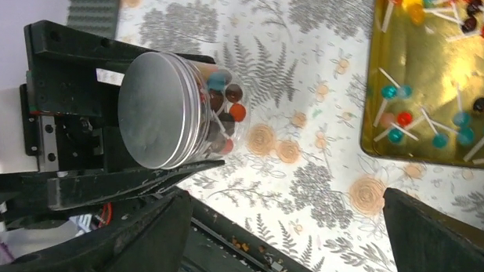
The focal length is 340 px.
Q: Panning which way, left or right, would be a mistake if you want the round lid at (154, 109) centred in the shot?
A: Right.
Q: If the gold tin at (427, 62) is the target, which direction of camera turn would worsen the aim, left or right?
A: Left.
